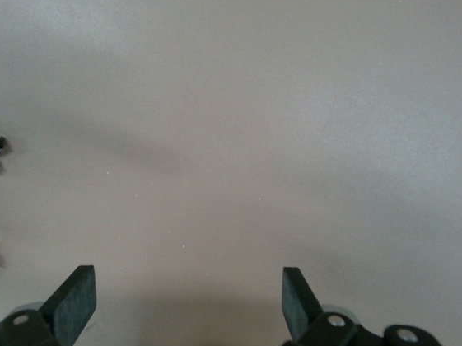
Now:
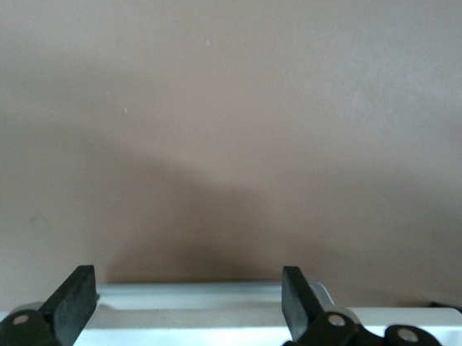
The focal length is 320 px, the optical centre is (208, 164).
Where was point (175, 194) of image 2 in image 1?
[220, 314]
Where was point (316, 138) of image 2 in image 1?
[344, 277]
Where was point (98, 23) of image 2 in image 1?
[167, 177]
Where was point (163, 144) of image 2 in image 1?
[213, 275]
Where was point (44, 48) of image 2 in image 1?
[117, 192]
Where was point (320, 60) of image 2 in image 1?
[352, 218]
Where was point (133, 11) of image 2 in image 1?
[198, 170]
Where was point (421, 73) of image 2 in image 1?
[433, 233]
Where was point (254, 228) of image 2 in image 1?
hidden
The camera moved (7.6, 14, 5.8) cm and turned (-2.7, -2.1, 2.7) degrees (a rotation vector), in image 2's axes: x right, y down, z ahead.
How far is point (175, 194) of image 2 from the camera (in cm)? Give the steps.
Same point in image 1: (220, 314)
Lens distortion: small
Without the rotation = (220, 314) rotated by (2.7, 2.1, -2.7) degrees = (238, 295)
Shift in y = 295 - 194 = 101 px
Pixels from centre = 295 - 164 = 131 px
Depth = (focal length * move down - pixels from centre * move ahead) / shift = (320 * 14 - 131 * 5.8) / 101 = (4480 - 759.8) / 101 = 3720.2 / 101 = 36.8 cm
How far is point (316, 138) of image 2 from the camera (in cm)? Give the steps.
Same point in image 1: (344, 277)
Lens distortion: small
Without the rotation = (344, 277) rotated by (2.7, 2.1, -2.7) degrees = (361, 255)
Shift in y = 255 - 138 = 117 px
Pixels from centre = 255 - 164 = 91 px
Depth = (focal length * move down - pixels from centre * move ahead) / shift = (320 * 14 - 91 * 5.8) / 117 = (4480 - 527.8) / 117 = 3952.2 / 117 = 33.8 cm
